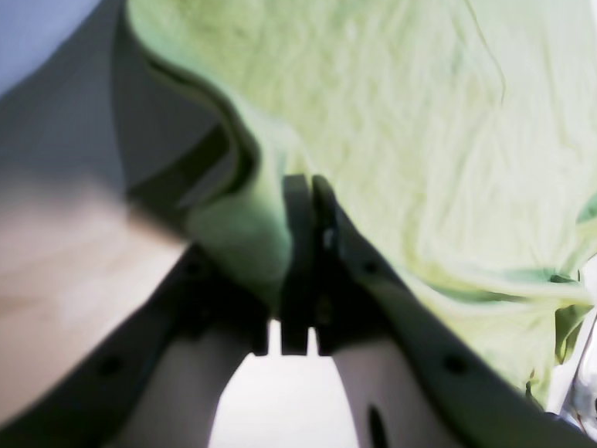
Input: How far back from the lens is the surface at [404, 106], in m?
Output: 0.21 m
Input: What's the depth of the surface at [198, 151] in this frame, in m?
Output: 0.14 m
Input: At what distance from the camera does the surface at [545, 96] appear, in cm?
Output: 31 cm
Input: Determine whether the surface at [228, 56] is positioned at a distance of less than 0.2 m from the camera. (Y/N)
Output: Y
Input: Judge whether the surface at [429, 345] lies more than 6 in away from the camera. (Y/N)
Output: N
